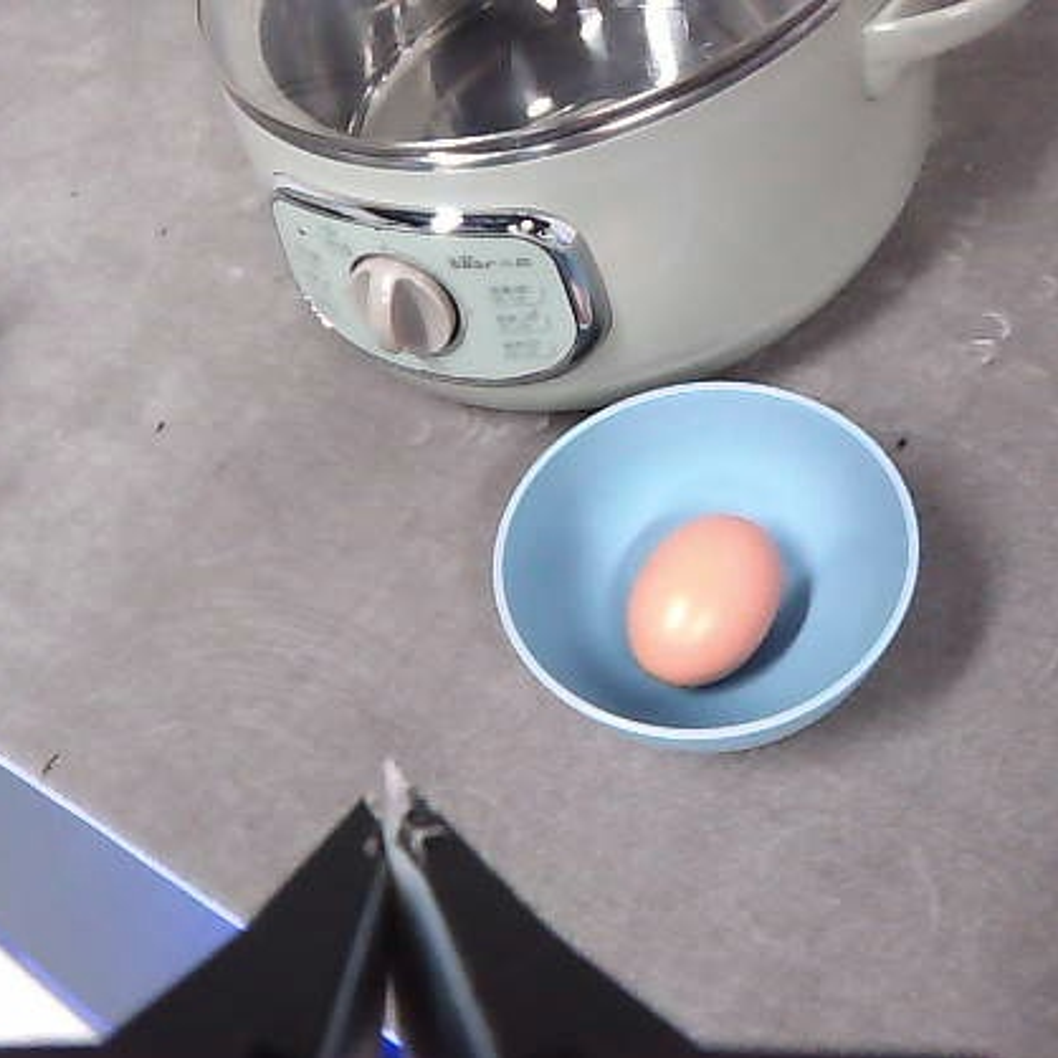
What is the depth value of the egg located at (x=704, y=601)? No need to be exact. around 34 centimeters
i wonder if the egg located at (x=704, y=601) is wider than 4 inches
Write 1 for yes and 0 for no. 0
